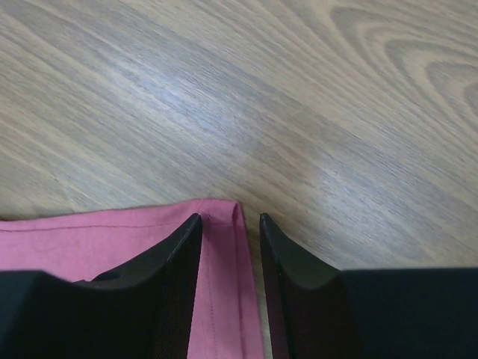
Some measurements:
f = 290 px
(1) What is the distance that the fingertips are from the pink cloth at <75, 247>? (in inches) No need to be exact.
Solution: 4 inches.
